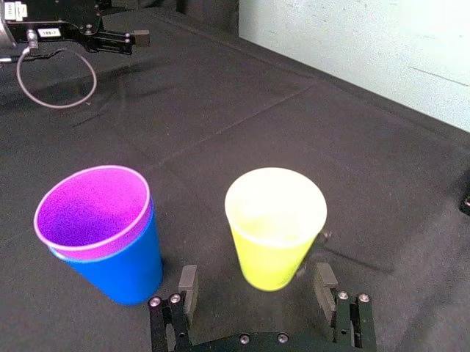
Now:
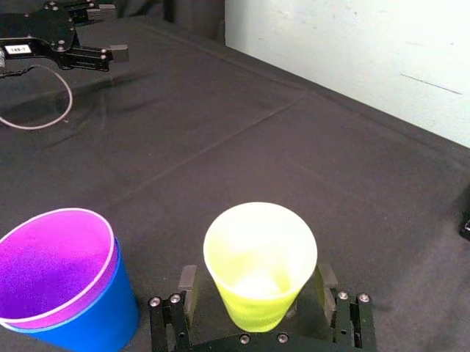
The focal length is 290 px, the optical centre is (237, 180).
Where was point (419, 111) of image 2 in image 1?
[426, 102]
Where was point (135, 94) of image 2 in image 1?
[152, 80]
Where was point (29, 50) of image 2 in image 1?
[59, 34]
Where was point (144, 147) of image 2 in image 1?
[162, 127]
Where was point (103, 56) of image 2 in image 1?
[127, 40]
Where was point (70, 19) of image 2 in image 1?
[96, 5]
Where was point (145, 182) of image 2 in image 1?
[165, 158]
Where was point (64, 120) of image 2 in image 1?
[86, 102]
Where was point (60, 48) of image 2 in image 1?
[88, 32]
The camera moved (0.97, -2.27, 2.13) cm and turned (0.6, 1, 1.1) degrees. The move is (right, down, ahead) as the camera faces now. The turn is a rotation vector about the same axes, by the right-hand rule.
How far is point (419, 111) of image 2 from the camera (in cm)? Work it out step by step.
Match in image 1: (426, 102)
Lens distortion: small
With the camera's turn undone = (426, 102) rotated by (-0.6, -1, -1.1) degrees = (417, 103)
Disparity in y = 103 − 111 = -8 px, too small to triangulate
Depth by eye ≈ 63.3 cm
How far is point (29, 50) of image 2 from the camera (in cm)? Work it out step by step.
Match in image 1: (59, 34)
Lens distortion: small
With the camera's turn undone = (59, 34) rotated by (-0.6, -1, -1.1) degrees = (50, 40)
Disparity in x = 50 − 29 = 21 px
Pixels from centre = 50 − 237 = -187 px
Depth = (focal length × move right − pixels from centre × move ahead) ÷ disparity = (290 × 0.97 − (-187) × 2.13) ÷ 21 = (281.3 − (-398.31)) ÷ 21 = 679.61 ÷ 21 = 32.4 cm
